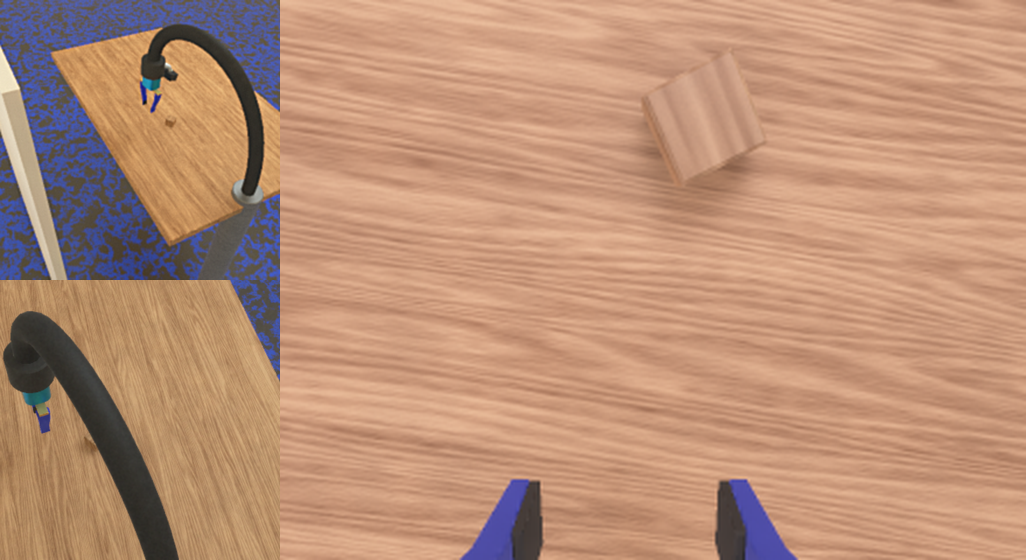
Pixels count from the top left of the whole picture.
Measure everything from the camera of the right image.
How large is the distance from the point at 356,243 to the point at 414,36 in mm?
77

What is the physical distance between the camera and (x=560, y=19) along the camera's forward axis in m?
0.180

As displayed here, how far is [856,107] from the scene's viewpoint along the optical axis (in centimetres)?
18.8

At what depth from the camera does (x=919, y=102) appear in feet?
0.619

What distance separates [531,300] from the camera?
19.5cm

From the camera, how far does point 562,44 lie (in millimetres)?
181

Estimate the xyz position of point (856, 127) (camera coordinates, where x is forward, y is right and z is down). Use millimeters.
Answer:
(189, 72, -53)

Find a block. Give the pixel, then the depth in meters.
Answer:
[702, 118], 0.158 meters

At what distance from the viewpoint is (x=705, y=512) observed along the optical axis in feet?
0.700

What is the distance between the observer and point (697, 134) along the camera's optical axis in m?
0.159

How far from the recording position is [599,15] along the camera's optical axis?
0.180 metres

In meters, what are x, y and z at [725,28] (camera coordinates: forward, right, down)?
(0.182, 0.024, -0.084)
